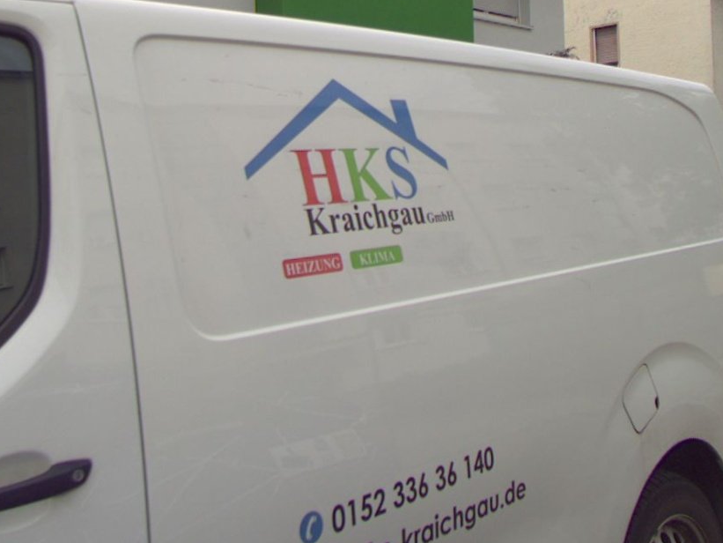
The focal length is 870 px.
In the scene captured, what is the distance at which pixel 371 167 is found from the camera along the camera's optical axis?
69.1 inches

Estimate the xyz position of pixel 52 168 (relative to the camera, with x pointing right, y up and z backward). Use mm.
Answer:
(-505, 162, -1376)

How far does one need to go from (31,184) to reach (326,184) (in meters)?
0.72

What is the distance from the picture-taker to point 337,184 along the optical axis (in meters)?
2.06

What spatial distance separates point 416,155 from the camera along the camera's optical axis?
206 centimetres

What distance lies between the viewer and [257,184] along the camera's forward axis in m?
1.95

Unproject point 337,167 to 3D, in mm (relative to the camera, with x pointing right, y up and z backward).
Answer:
(-50, 200, -1708)

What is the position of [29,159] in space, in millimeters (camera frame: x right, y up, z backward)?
(-543, 175, -1375)

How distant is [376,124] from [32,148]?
2.14 ft

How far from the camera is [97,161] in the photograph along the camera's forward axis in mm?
1648

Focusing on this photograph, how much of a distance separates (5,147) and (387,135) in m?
0.72

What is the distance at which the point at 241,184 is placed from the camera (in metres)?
1.92

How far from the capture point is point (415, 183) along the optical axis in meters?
2.13

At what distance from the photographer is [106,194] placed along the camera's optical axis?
5.48 feet

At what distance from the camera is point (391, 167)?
5.84ft
